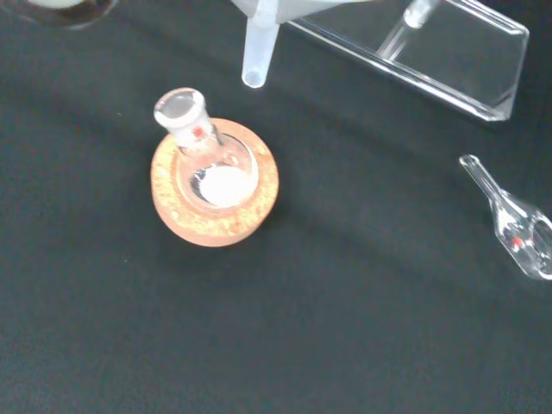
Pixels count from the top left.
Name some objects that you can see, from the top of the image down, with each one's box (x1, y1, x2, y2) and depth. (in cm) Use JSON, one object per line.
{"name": "clear rectangular tray", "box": [292, 0, 529, 122], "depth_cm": 43.9}
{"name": "clear glass adapter", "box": [154, 88, 259, 213], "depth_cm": 33.5}
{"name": "clear glass adapter", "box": [460, 155, 552, 280], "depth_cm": 39.7}

